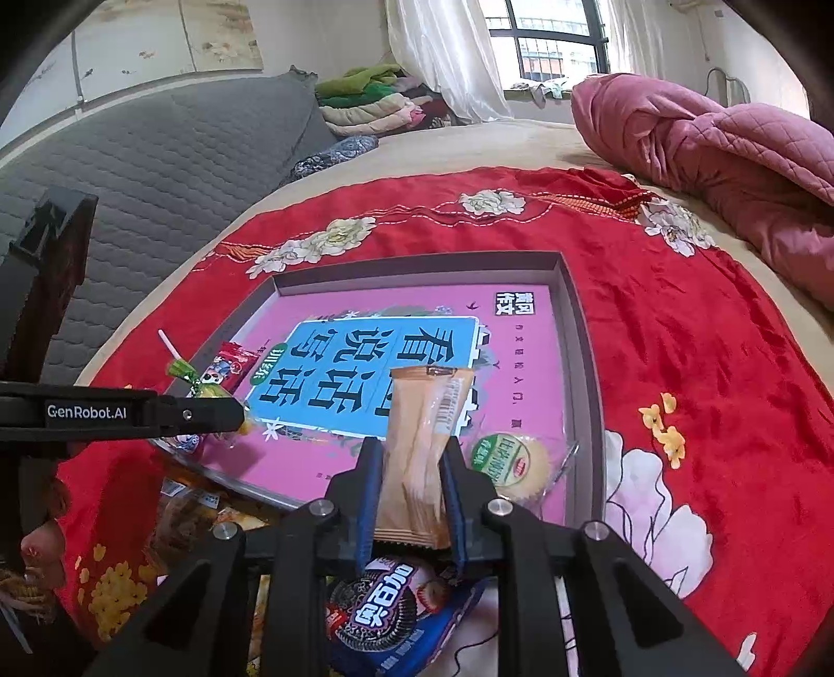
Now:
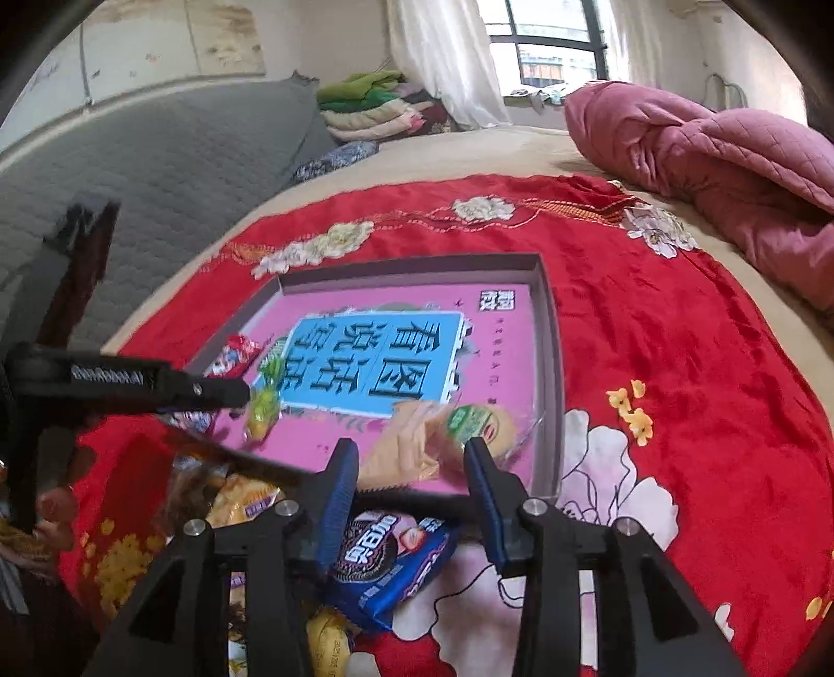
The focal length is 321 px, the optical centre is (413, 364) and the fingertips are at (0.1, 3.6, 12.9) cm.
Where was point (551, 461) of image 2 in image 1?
[589, 494]
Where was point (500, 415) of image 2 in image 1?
[531, 445]
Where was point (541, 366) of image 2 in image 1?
[569, 379]
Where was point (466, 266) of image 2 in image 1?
[480, 265]
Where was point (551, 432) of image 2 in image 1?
[586, 460]
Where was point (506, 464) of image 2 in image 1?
[540, 503]
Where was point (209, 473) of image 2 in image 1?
[199, 503]
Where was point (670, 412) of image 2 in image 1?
[702, 429]
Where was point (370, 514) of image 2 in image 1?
[382, 562]
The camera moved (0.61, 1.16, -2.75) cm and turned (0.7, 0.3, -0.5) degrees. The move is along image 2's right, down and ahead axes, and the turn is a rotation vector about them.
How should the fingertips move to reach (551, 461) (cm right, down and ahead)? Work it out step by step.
In image 1: (589, 494)
Lens distortion: too large to triangulate
Estimated depth ≈ 13.3 cm
Right of the camera ≈ 6.3 cm
Down from the camera ≈ 4.5 cm
From the fingertips = (right, down, depth) - fingertips = (6.3, 4.5, 13.3) - (0.1, 3.6, 12.9) = (6.2, 0.9, 0.4) cm
Between the fingers? no
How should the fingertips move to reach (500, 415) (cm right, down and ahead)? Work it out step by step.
In image 1: (531, 445)
Lens distortion: too large to triangulate
Estimated depth ≈ 15.6 cm
Right of the camera ≈ 4.4 cm
Down from the camera ≈ 2.6 cm
From the fingertips = (right, down, depth) - fingertips = (4.4, 2.6, 15.6) - (0.1, 3.6, 12.9) = (4.3, -1.0, 2.7) cm
Between the fingers? no
